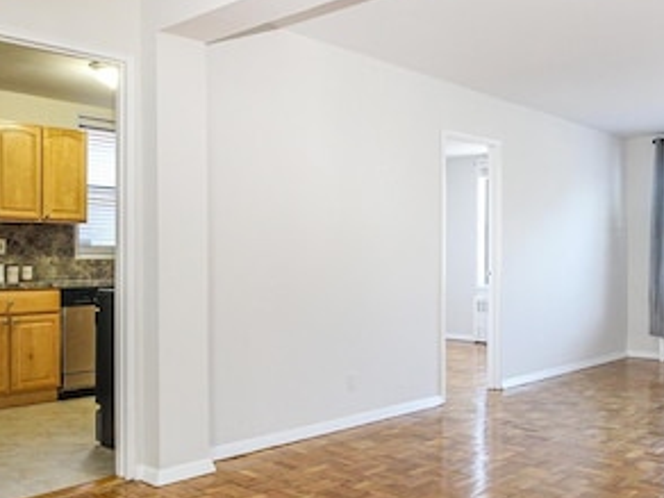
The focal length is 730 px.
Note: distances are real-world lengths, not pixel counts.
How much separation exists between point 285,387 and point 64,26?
2.26m

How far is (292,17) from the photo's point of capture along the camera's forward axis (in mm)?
3621

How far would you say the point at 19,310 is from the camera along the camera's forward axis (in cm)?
546

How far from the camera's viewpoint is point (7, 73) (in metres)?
5.35

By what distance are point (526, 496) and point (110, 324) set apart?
2.36 m

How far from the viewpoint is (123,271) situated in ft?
12.1

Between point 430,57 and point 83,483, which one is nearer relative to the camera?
point 83,483

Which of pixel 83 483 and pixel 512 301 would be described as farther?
pixel 512 301

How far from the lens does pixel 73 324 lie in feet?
19.0

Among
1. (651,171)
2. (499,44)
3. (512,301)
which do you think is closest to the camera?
(499,44)

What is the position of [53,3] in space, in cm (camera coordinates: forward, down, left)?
(338, -110, 124)

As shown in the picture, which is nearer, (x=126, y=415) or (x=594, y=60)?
(x=126, y=415)

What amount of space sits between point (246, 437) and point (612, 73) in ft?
11.5

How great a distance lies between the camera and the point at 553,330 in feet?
22.0

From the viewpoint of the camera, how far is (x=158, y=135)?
361cm

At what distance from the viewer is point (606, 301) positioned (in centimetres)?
755

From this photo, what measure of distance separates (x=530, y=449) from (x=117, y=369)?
92.5 inches

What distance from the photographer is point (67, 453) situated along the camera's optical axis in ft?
13.9

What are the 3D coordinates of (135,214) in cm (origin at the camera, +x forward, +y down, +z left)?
(368, -16, 97)

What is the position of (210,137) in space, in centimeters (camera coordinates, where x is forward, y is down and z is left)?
(400, -60, 65)

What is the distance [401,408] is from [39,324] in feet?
9.03

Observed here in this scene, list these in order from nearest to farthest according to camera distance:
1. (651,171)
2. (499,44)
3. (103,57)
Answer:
1. (103,57)
2. (499,44)
3. (651,171)

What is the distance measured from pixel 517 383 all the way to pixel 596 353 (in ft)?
5.46
